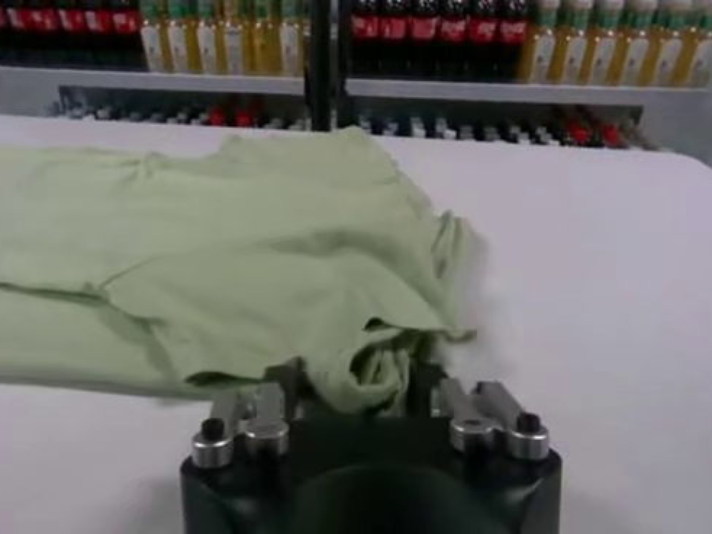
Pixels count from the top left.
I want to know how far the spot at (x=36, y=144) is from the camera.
~517 millimetres
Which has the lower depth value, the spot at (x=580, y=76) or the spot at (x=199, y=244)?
The spot at (x=199, y=244)
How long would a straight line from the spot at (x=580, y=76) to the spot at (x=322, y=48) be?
~652 millimetres
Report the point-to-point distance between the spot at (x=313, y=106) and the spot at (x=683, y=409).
~1104 millimetres
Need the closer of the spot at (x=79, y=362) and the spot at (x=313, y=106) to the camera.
The spot at (x=79, y=362)
